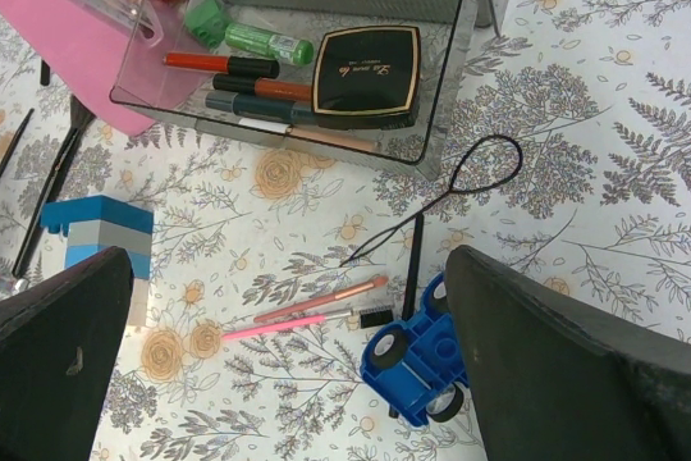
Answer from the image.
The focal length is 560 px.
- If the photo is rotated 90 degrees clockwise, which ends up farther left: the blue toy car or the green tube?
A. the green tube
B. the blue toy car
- B
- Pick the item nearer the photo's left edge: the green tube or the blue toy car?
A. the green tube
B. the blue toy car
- A
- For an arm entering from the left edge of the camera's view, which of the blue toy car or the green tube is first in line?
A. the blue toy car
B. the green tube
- B
